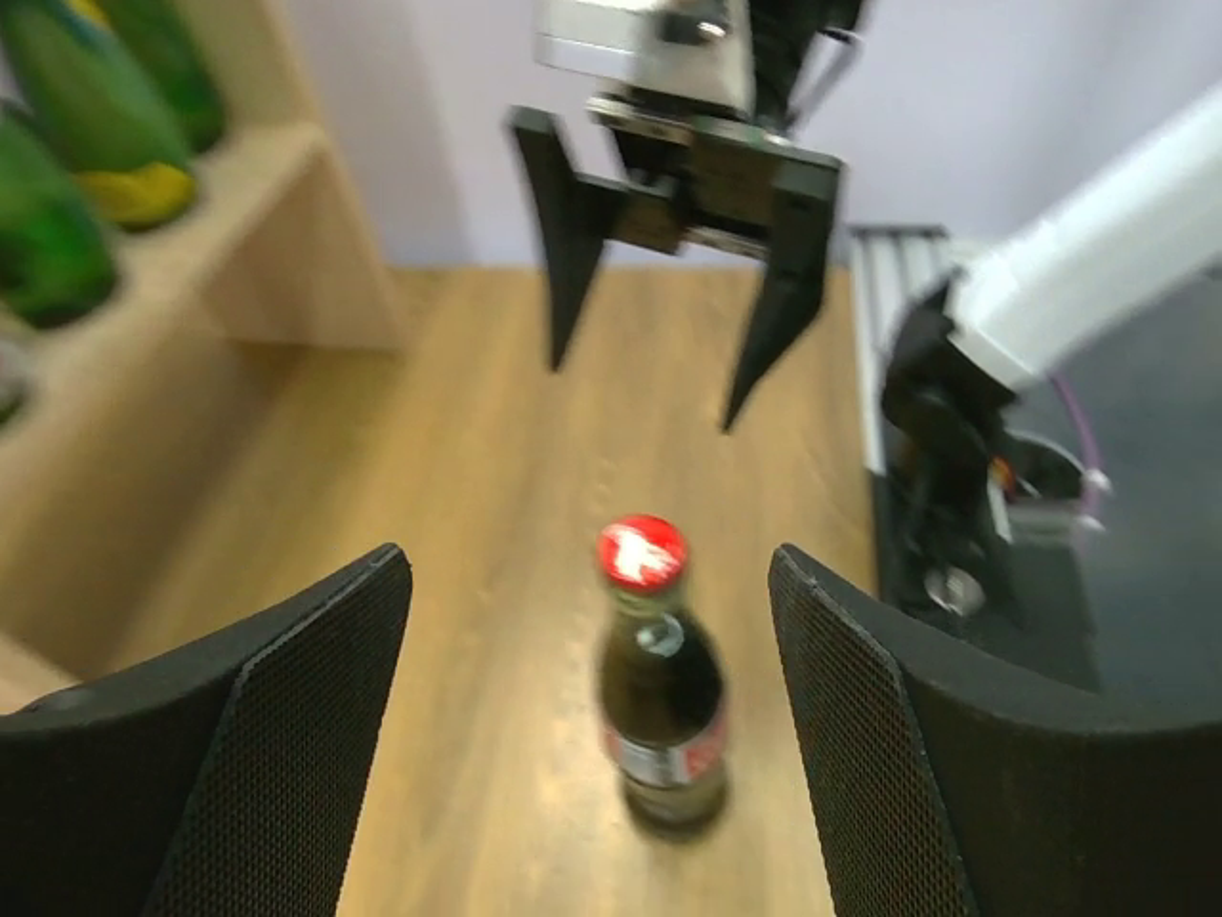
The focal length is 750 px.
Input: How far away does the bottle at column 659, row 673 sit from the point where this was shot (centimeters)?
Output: ~27.0 centimeters.
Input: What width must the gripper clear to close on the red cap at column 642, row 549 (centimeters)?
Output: ~2.8 centimeters.
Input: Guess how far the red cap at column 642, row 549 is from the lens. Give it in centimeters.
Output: ~23.4 centimeters.
